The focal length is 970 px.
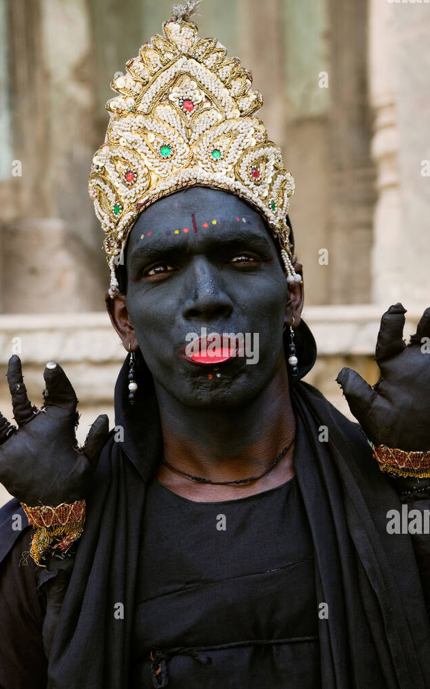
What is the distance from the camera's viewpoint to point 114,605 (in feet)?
6.34

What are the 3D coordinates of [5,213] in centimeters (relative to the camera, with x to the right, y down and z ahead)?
(-139, -87, 647)

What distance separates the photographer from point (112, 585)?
6.40 ft

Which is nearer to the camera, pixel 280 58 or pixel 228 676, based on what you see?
pixel 228 676

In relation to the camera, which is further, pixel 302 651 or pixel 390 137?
pixel 390 137

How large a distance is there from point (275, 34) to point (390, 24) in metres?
2.05

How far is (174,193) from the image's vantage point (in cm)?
205

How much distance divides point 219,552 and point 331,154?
5.12 metres

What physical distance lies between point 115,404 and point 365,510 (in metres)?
0.59

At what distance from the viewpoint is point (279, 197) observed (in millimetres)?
2152

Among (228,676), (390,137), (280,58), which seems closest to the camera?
(228,676)

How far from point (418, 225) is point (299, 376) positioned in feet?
9.55

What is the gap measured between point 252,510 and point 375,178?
471 centimetres

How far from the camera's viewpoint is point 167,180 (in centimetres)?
205

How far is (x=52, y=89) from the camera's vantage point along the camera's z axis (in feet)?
21.2

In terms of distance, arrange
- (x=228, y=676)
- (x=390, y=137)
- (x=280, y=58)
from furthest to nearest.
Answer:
(x=280, y=58) → (x=390, y=137) → (x=228, y=676)

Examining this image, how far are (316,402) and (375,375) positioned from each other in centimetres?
244

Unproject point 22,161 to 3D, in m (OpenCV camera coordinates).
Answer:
(-1.26, -1.20, 6.39)

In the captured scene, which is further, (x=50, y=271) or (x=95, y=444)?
(x=50, y=271)

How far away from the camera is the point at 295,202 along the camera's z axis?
22.7 feet

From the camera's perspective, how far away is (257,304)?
198 centimetres

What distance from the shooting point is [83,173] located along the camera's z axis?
21.6ft

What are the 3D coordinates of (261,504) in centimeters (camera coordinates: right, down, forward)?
(10, 34, 204)
